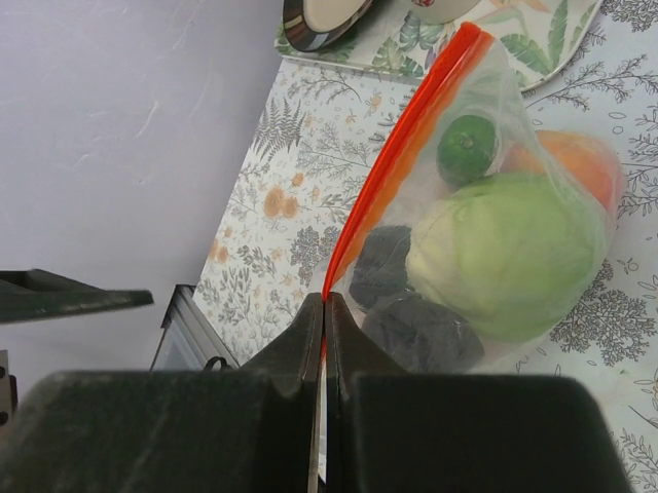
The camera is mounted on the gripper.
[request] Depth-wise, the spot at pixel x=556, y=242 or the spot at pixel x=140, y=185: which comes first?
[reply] the spot at pixel x=556, y=242
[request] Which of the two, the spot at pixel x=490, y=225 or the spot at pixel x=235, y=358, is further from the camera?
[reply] the spot at pixel x=235, y=358
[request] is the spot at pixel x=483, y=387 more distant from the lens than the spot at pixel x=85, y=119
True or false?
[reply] false
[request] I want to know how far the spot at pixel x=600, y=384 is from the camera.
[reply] approximately 274 millimeters
